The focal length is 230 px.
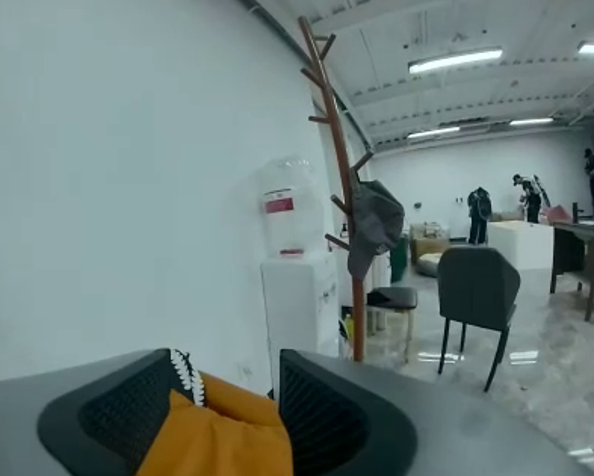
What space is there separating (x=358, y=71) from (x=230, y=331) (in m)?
3.411

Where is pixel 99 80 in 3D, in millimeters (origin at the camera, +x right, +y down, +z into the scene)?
(-546, -491, 426)

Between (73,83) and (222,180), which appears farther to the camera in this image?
(222,180)

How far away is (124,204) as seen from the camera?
0.510m

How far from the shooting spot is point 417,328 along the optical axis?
1.880 metres

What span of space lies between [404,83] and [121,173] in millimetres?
4049

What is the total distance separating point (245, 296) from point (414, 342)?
145.0cm

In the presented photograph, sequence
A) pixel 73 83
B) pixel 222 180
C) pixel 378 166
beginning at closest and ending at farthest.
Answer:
pixel 73 83 → pixel 222 180 → pixel 378 166

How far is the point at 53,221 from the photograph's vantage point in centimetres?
33.2

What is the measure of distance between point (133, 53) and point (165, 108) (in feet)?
0.788

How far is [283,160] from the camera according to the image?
106.1 centimetres

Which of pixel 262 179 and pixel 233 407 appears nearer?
pixel 233 407

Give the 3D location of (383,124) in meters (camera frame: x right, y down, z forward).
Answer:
(1.863, -2.285, 4.570)

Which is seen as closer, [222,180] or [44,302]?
[44,302]

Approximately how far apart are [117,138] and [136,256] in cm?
36.3

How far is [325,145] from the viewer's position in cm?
271.1

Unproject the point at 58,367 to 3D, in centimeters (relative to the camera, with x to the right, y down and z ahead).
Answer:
(-53.4, 32.2, 29.5)

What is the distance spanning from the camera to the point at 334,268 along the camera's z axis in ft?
3.852

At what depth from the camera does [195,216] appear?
75.4 centimetres

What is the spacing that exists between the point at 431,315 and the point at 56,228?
8.741ft

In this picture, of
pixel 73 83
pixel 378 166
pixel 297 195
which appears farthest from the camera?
pixel 378 166

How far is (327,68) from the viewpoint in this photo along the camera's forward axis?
2417mm

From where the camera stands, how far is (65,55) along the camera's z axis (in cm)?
31.9
